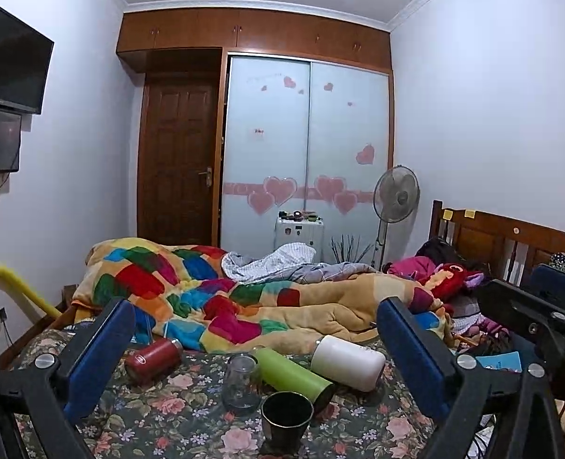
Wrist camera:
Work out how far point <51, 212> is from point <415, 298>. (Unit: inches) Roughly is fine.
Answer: 77 inches
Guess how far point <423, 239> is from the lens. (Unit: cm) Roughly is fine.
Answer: 198 centimetres
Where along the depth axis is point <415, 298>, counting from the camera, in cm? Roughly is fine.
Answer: 93 centimetres
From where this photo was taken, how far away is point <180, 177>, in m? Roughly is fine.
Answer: 2.81 metres
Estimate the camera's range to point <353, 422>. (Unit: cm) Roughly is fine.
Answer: 41 centimetres
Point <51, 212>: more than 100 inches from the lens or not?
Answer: no
